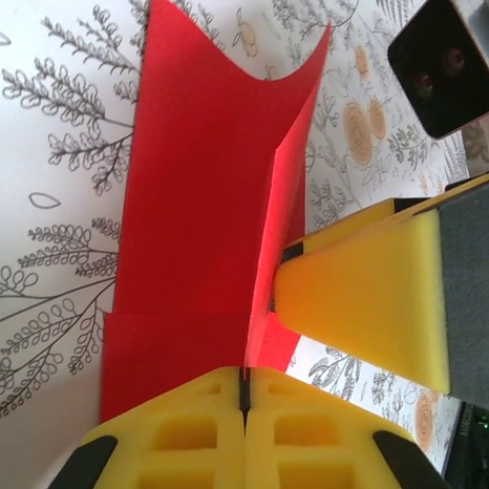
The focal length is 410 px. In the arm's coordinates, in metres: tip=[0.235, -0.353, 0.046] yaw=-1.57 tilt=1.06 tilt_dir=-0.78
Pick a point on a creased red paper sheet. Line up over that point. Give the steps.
Creased red paper sheet: pixel (217, 171)
Going straight down, the gripper lands at: (167, 379)
Gap right in the image: about 0.018 m
Gap up in the image: about 0.064 m
Image right, in the arm's axes = (cos(yaw), sin(yaw)) = (cos(-1.57), sin(-1.57)) = (0.001, -1.000)
Image up, in the arm's axes = (-sin(yaw), cos(yaw)) = (1.000, 0.001)
Move = gap right * image right + gap up * image up = 0.018 * (0.001, -1.000) + 0.064 * (1.000, 0.001) = (0.064, -0.018) m
Target = tip + move = (0.235, -0.353) + (0.064, -0.018) = (0.299, -0.371) m
Length of the move = sqrt(0.064^2 + (-0.018)^2) = 0.066 m
Lined up to begin with (within 0.02 m)? 0.066 >= 0.02, so no
